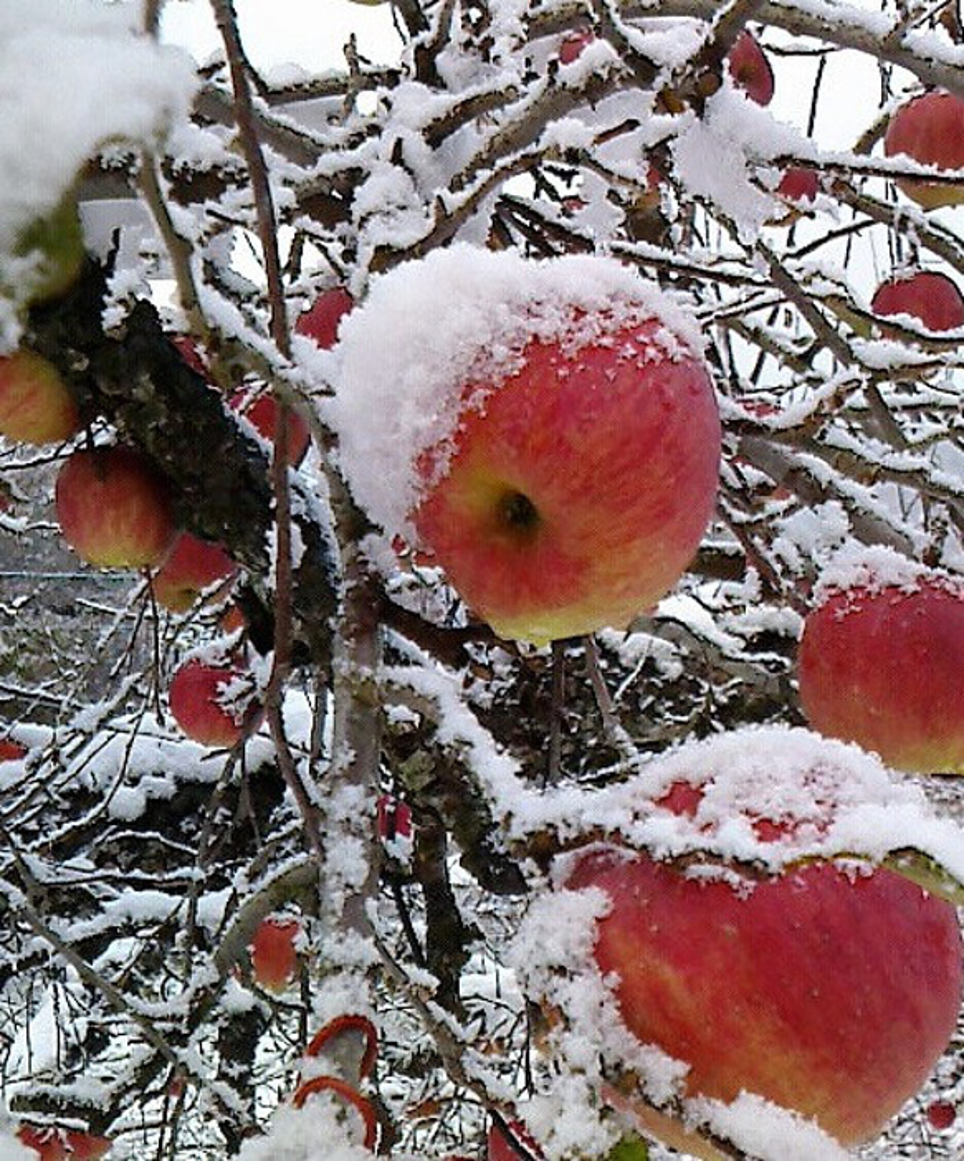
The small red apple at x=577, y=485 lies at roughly 459 mm from the camera.
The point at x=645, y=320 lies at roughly 465 mm from the camera.
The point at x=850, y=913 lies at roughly 409 mm from the camera.
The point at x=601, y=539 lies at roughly 466 mm from the camera.
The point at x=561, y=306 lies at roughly 456 mm from the camera.
